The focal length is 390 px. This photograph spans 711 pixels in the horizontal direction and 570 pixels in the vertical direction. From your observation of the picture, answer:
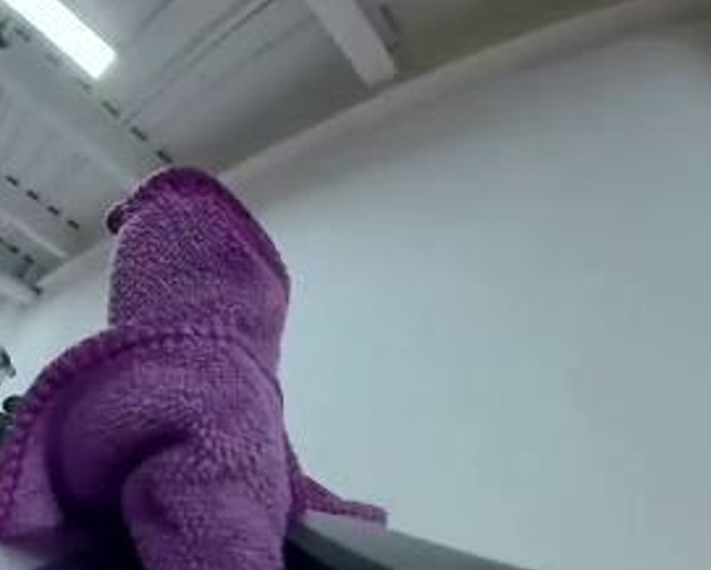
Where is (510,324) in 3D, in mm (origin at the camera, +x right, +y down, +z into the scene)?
(356, 86, 937)

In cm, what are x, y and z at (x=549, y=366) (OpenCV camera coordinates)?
(41.2, 16.2, 84.3)

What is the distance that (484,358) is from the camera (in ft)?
3.026

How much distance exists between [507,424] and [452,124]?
101.3cm

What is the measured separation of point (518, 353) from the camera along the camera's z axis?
2.927 feet

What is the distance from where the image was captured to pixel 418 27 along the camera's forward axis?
1614 mm

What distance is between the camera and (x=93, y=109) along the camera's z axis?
1.959 m

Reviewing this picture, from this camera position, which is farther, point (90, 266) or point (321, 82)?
point (90, 266)

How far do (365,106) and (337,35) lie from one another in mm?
296

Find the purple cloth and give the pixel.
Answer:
(171, 418)

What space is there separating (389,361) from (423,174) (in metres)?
0.646

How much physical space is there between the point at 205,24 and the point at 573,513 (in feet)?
7.147

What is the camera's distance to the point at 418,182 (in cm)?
133.6

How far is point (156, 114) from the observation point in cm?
206.7

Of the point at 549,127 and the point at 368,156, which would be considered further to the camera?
the point at 368,156

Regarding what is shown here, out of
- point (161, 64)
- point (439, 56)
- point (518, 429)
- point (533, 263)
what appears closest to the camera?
point (518, 429)

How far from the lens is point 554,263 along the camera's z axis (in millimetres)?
961

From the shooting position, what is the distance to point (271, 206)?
1.709m
